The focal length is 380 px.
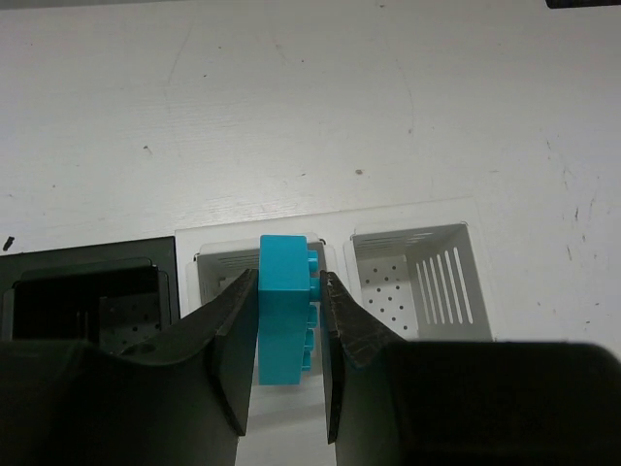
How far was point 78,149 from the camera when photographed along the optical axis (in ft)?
1.17

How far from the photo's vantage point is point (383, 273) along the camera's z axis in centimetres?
33.6

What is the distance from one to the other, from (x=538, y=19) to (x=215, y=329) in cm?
55.0

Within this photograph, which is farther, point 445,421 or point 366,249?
point 366,249

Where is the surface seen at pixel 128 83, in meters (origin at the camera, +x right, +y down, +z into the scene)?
(-0.175, -0.153, 0.377)

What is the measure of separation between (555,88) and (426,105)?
6.30 inches

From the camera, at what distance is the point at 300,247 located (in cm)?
15.5

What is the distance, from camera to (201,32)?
399 mm

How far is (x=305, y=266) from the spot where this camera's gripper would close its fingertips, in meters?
0.009

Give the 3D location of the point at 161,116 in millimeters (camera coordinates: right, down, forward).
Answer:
(-139, -118, 372)

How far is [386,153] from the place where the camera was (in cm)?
38.8

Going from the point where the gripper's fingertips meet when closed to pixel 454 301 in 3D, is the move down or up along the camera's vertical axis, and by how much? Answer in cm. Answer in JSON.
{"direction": "down", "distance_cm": 2.8}

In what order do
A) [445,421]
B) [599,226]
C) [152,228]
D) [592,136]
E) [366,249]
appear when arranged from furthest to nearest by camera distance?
[592,136] > [599,226] > [152,228] > [366,249] > [445,421]

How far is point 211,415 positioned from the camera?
0.252 ft

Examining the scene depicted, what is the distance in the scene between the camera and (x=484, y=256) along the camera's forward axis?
0.23m

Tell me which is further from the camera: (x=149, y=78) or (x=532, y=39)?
(x=532, y=39)

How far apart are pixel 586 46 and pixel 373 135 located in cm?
29.8

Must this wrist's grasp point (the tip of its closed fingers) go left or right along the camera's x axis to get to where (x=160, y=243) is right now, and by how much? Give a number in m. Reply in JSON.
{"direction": "left", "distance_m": 0.076}

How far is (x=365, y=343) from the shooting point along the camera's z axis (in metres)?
0.08

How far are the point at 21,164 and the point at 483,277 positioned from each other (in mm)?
399

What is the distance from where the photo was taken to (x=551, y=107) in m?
0.42

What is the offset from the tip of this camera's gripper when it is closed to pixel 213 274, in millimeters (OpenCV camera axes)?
(-55, 8, 106)

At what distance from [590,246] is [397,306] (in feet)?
0.75

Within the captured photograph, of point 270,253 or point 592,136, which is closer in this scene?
point 270,253

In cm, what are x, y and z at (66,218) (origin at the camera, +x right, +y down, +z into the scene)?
(-21.4, -1.6, 34.1)

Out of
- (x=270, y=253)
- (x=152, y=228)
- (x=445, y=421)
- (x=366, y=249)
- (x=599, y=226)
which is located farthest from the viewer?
(x=599, y=226)

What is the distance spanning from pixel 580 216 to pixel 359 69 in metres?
0.28
